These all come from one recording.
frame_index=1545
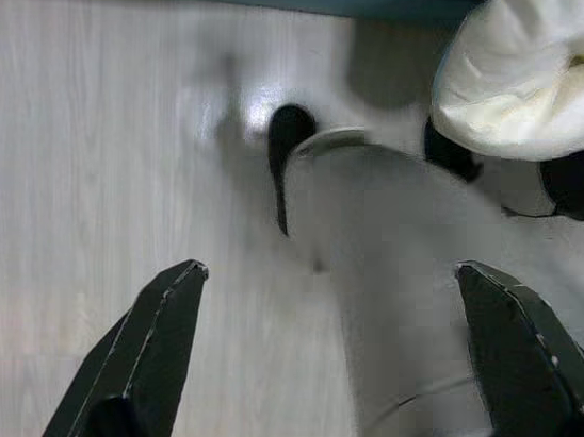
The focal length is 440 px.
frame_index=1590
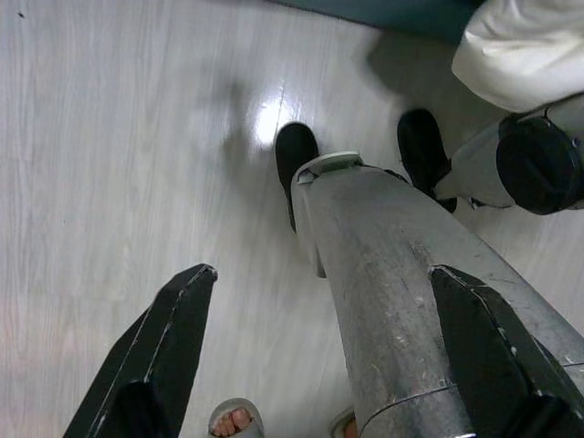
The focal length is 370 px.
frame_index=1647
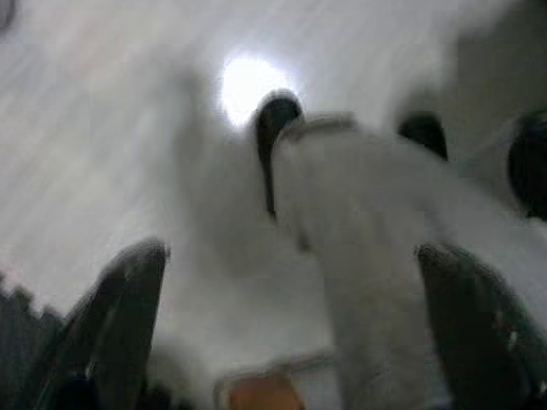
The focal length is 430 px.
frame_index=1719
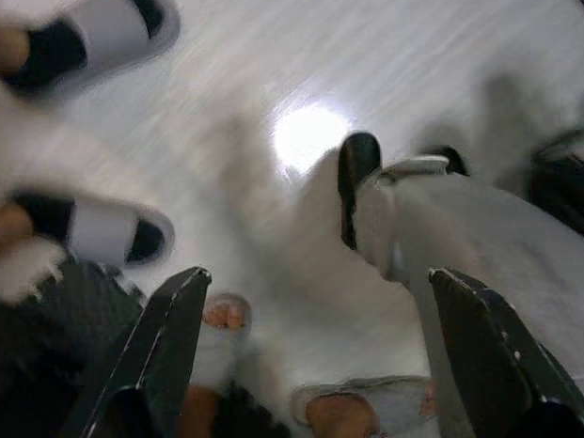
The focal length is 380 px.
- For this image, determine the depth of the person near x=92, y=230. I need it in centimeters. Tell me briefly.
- Maybe 53.3 centimeters.
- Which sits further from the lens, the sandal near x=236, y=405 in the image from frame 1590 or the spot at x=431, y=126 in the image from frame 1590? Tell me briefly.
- The sandal near x=236, y=405 in the image from frame 1590 is the farther one.
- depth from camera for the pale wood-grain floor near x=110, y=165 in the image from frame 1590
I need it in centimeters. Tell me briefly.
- Somewhere near 59.7 centimeters.
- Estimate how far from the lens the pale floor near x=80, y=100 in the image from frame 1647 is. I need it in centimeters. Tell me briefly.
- The pale floor near x=80, y=100 in the image from frame 1647 sits about 56.1 centimeters away.
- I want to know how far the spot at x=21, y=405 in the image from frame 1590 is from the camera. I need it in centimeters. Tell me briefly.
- The camera is 65.3 centimeters from the spot at x=21, y=405 in the image from frame 1590.
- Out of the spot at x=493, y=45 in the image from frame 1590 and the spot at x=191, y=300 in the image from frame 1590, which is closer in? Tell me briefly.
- The spot at x=191, y=300 in the image from frame 1590 is closer to the camera.
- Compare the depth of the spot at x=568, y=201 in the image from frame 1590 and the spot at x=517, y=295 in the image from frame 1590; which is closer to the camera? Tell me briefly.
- The spot at x=517, y=295 in the image from frame 1590 is closest.
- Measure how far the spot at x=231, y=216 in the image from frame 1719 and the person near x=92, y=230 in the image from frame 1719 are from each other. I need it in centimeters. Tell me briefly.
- Best guess: 19.8 centimeters.
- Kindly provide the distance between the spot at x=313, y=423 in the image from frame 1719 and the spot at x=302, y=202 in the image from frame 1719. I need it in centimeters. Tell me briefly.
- Roughly 36.4 centimeters.
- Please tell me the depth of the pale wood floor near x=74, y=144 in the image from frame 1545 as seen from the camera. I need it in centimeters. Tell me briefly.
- Looks like 58.4 centimeters.
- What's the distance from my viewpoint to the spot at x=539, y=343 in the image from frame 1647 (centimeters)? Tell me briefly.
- Looks like 7.5 centimeters.
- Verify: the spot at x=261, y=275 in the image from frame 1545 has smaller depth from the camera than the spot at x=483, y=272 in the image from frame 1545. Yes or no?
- no
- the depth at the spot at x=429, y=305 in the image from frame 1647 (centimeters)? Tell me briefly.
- It's about 10.5 centimeters away.
